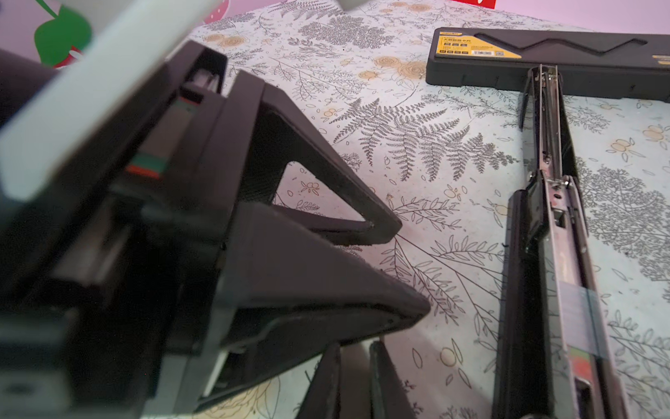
Which is farther out, the spot at 348,364 or the spot at 335,97? Answer: The spot at 335,97 is deeper.
Which is the more faraway one, the spot at 448,37 or the spot at 421,266? Answer: The spot at 448,37 is further.
How far does the spot at 189,46 lie from the point of view of this shot? Answer: Somewhere near 9.8 cm.
Find the depth of the spot at 377,210. Answer: I'd estimate 12.2 cm.
What's the distance from my viewpoint to the spot at 581,301? Answer: Approximately 10.5 cm.
